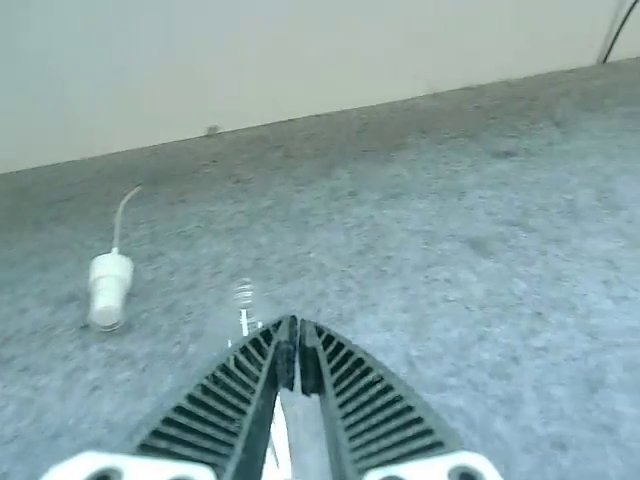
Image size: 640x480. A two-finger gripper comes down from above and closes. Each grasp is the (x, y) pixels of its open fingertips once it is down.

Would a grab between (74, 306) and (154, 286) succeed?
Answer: Yes

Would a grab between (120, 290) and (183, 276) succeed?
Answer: No

